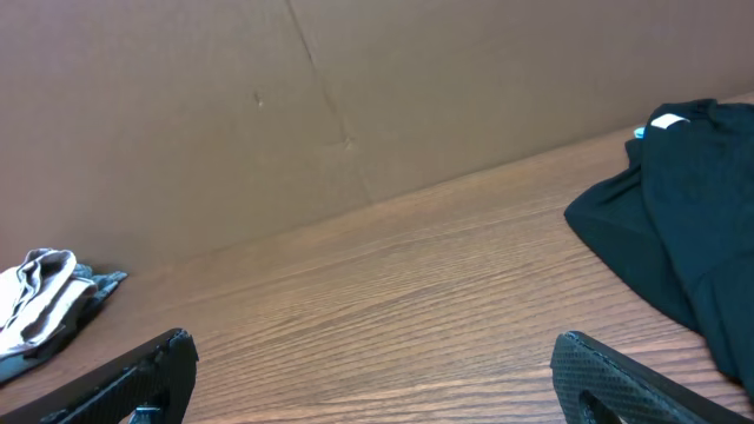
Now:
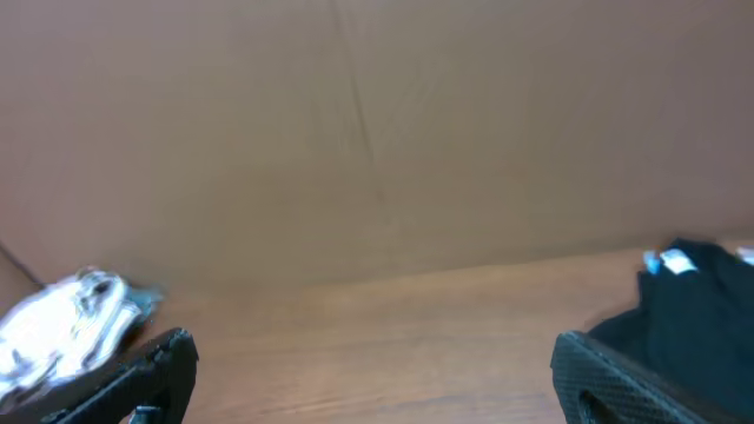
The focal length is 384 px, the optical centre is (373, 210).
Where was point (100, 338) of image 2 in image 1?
[46, 310]
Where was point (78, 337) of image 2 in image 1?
[20, 310]
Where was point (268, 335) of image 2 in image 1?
[230, 281]
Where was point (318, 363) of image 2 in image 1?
[281, 292]
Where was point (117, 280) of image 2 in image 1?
[68, 255]
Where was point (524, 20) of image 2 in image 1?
out of view
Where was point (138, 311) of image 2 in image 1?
[92, 282]
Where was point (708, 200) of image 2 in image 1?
[690, 59]
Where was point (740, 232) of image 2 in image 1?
[732, 91]
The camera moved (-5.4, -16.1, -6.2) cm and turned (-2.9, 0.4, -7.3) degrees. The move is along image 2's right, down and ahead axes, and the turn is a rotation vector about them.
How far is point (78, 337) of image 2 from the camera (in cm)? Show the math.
Match in image 1: (20, 310)
Lens distortion: small
Without the rotation = (20, 310) rotated by (2.9, -0.4, 7.3) degrees = (10, 245)
Parallax in y = 245 − 337 = -92 px
Pixels from centre = 245 − 210 = 35 px
Depth = (focal length × move down − pixels from centre × move ahead) / parallax = (384 × (-16.1) − 35 × (-6.2)) / (-92) = (-6182.4 − (-217)) / (-92) = -5965.4 / (-92) = 64.8 cm
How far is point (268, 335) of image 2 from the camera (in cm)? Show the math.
Match in image 1: (230, 281)
Lens distortion: small
Without the rotation = (230, 281) rotated by (2.9, -0.4, 7.3) degrees = (221, 243)
Parallax in y = 243 − 335 = -92 px
Pixels from centre = 243 − 210 = 33 px
Depth = (focal length × move down − pixels from centre × move ahead) / parallax = (384 × (-16.1) − 33 × (-6.2)) / (-92) = (-6182.4 − (-204.6)) / (-92) = -5977.8 / (-92) = 65.0 cm
